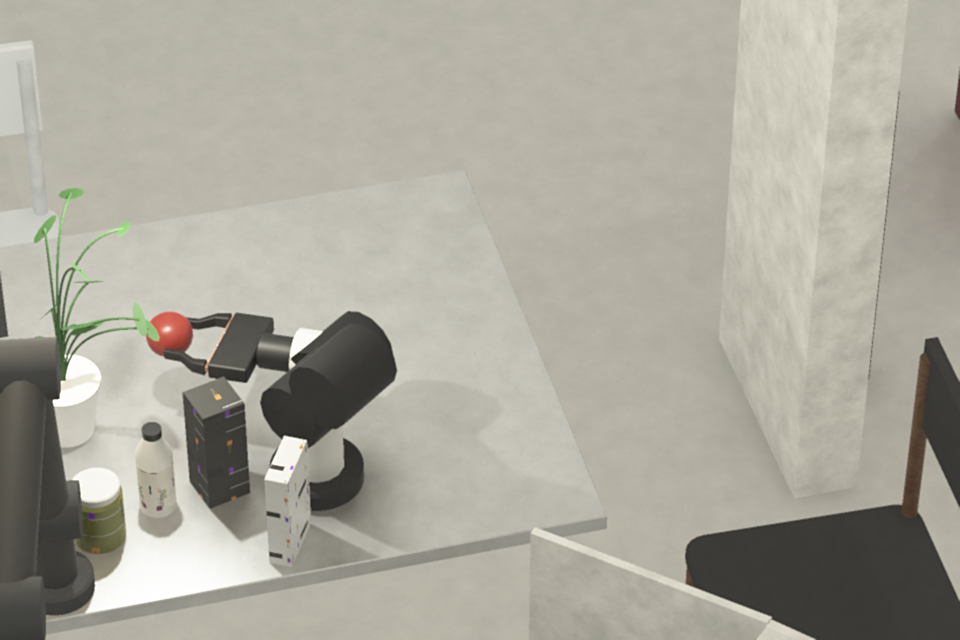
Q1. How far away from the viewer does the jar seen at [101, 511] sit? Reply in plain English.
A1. It's 4.95 m away.

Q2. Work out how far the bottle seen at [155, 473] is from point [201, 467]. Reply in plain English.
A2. Roughly 0.08 m.

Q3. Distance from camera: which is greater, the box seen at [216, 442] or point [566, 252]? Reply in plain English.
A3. Point [566, 252], I'd say.

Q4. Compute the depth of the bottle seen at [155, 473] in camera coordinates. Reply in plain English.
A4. Approximately 5.01 m.

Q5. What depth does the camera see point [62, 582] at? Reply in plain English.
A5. It's roughly 4.91 m from the lens.

